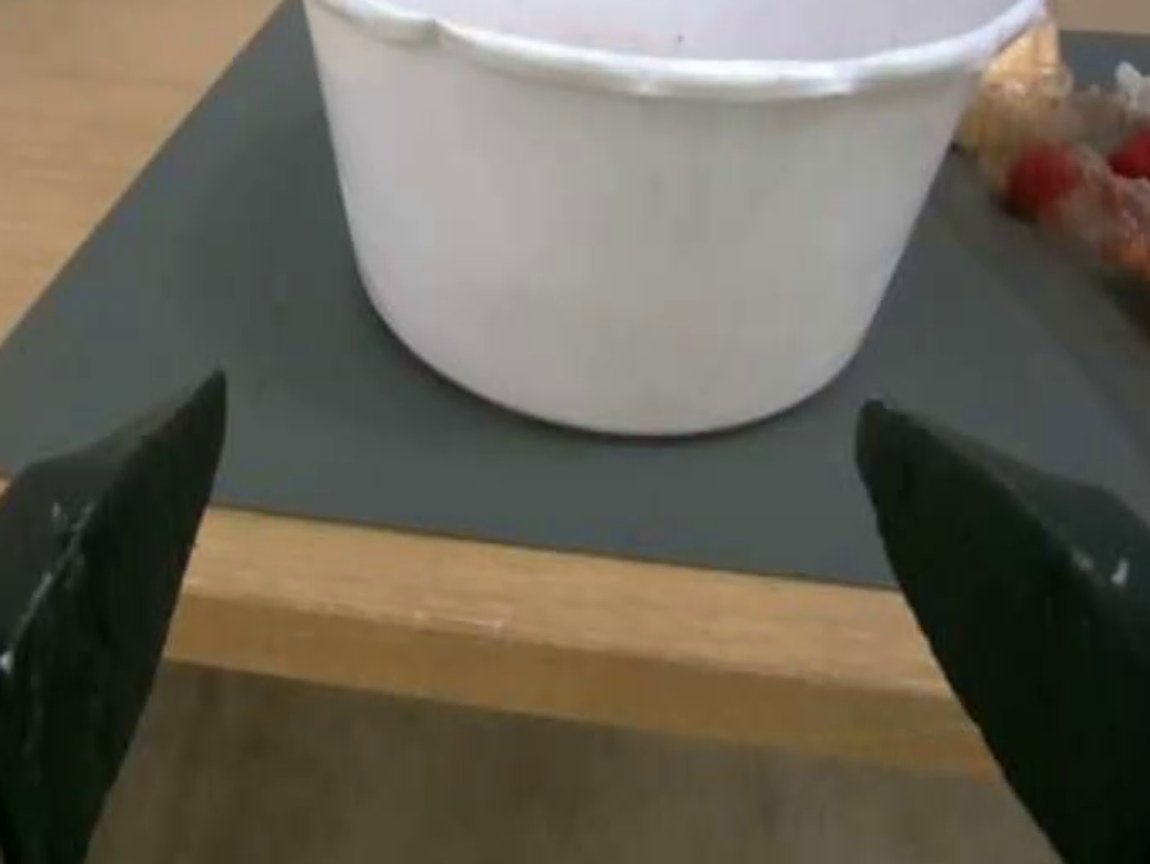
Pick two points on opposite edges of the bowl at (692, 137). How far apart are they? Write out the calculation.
Real size ≈ 17.0 cm
Edge pixels: (327, 124), (947, 147)
Size in pixels = √((947 − 327)² + (147 − 124)²) = 620 px
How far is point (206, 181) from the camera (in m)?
0.346
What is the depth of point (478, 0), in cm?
34.9
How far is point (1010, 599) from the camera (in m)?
0.093
